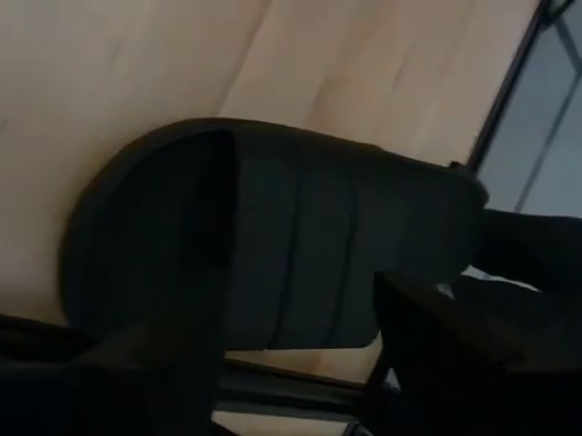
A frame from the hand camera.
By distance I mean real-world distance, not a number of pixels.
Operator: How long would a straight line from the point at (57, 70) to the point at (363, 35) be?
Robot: around 0.158m
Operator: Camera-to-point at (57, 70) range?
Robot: around 0.139m
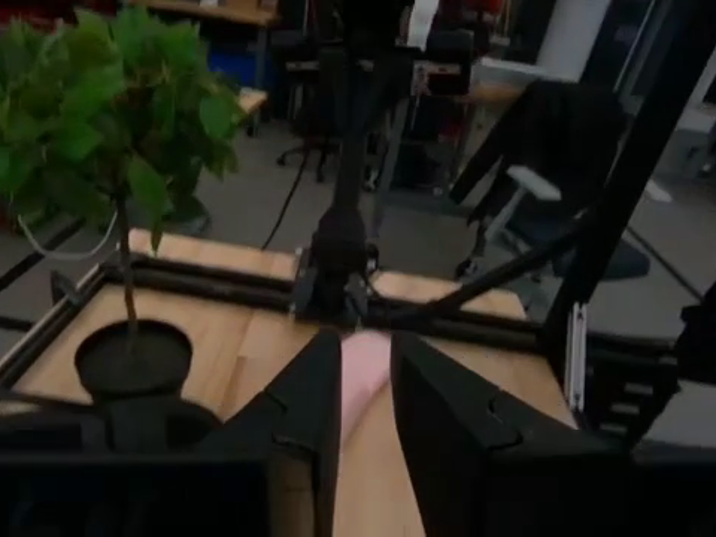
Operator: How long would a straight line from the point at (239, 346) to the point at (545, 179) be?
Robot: around 2.003m
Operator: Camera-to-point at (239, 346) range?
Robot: around 0.696m
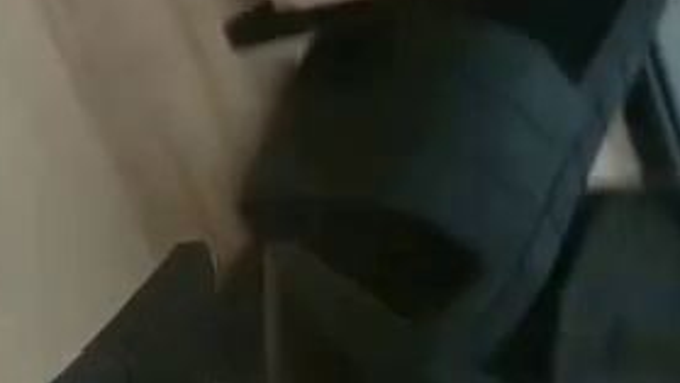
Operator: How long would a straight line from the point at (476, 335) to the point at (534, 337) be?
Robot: around 0.034m
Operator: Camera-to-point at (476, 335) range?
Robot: around 0.242m
